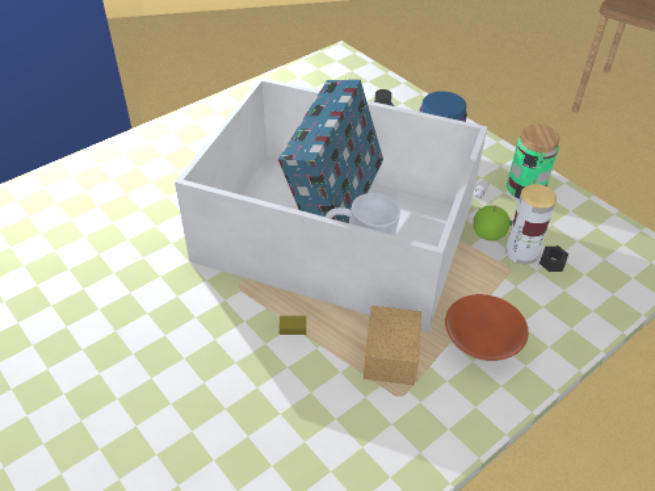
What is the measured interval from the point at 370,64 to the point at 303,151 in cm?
65.0

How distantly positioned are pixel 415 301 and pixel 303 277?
174mm

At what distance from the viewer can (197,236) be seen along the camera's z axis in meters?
1.088

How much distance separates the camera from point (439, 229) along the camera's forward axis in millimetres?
1196

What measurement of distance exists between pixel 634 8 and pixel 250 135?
2.010 metres

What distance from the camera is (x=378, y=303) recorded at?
1.042 meters

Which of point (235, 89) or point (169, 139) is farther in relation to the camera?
point (235, 89)

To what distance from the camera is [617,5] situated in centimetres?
262.4

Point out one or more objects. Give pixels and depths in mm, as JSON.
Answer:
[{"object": "jar", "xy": [533, 158], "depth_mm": 1180}, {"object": "can", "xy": [530, 223], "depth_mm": 1075}, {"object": "nut", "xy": [557, 255], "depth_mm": 1148}, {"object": "bowl", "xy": [486, 327], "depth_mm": 1049}]

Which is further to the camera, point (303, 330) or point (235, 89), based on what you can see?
point (235, 89)

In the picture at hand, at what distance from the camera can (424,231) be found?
46.90 inches

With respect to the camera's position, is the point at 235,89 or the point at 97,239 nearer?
the point at 97,239

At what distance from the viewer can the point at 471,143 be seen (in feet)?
3.751

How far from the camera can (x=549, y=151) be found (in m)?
1.172

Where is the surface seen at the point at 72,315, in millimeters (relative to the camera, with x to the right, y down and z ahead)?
(-386, 106, 1060)

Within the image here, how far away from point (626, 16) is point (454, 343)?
6.805ft

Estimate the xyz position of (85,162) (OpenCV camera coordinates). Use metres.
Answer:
(-0.456, -0.157, 1.316)

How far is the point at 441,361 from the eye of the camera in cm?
101.0
